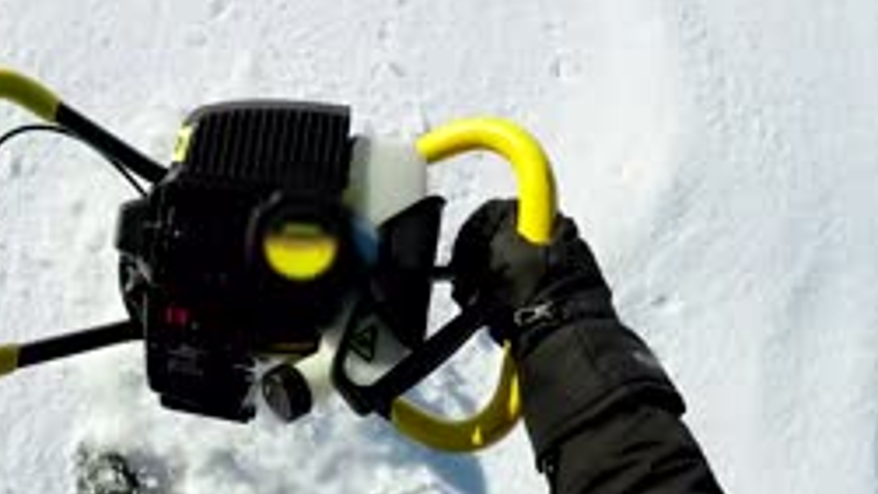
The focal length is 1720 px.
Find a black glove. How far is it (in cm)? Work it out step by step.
Pixel: (554, 327)
Opposite edges: (477, 211), (610, 411)
Span in pixels = √((610 - 477)² + (411 - 211)²) = 240 px
Actual span ≈ 19.0 cm
Distance = focal length · actual span / span in pixels = 1720 · 19.0 / 240 = 136.2 cm
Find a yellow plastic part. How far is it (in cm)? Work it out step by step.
Pixel: (529, 229)
Opposite edges: (459, 453), (508, 120)
Span in pixels = √((508 - 459)² + (453 - 120)²) = 337 px
Actual span ≈ 28.6 cm
Distance = focal length · actual span / span in pixels = 1720 · 28.6 / 337 = 146.0 cm
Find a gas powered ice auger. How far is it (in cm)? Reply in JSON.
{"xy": [267, 254], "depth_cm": 136.3}
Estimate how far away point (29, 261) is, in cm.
197.4
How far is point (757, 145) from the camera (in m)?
1.980
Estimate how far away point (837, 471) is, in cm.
189.8
